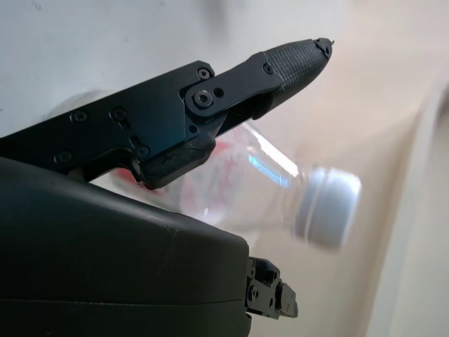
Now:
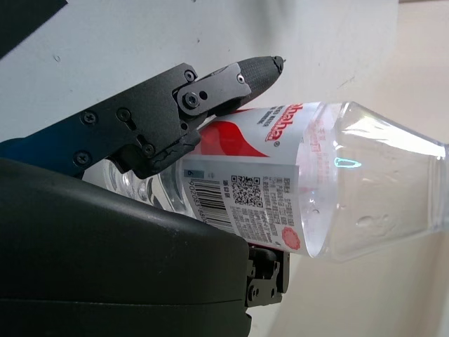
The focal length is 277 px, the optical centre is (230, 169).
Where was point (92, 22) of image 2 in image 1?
out of view
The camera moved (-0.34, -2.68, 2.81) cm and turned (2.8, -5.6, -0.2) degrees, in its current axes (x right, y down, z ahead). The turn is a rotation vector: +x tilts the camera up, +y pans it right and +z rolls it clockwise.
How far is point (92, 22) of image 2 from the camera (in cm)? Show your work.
Same point in image 1: out of view, so can't triangulate
Estimated depth ≈ 14.9 cm
